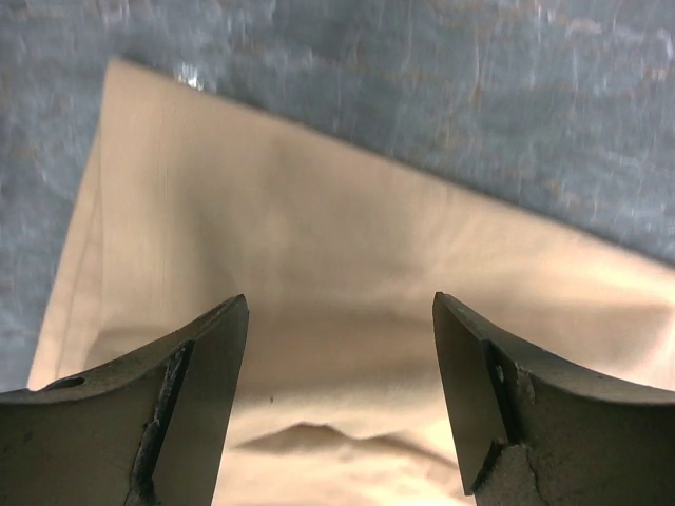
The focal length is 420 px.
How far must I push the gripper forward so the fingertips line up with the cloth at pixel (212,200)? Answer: 0.026 m
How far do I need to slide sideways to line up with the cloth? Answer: 0.044 m to the left
